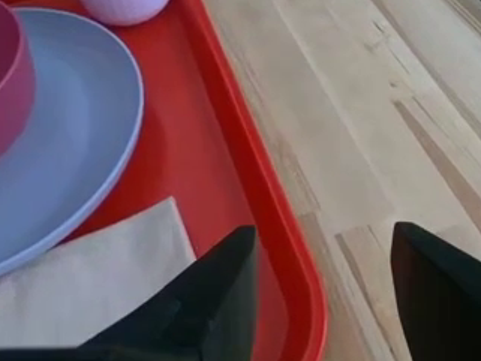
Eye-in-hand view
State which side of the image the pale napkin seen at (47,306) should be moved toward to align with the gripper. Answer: right
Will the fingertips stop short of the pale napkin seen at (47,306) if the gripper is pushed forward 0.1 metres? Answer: Yes.
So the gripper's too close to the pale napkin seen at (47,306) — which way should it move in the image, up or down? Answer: up
